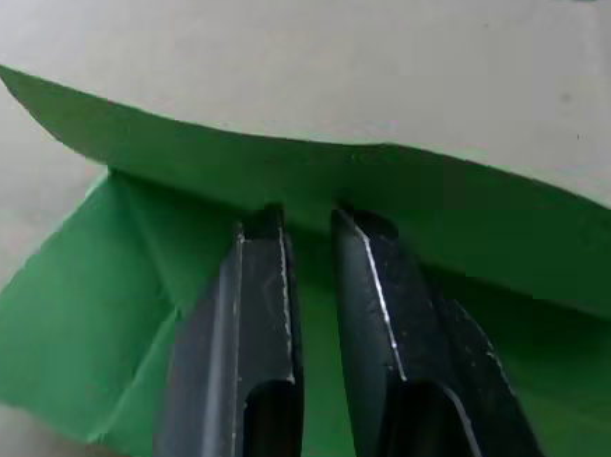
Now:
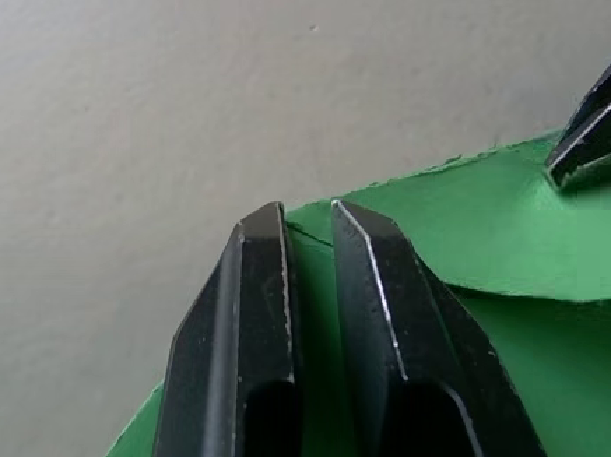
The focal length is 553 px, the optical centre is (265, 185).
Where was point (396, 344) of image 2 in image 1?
on the gripper
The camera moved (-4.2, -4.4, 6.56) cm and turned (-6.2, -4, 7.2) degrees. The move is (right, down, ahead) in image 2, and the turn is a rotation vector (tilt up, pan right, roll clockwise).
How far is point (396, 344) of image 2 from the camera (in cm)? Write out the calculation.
In image 1: it moves with the camera, so can't triangulate
Estimated depth ≈ 6.1 cm
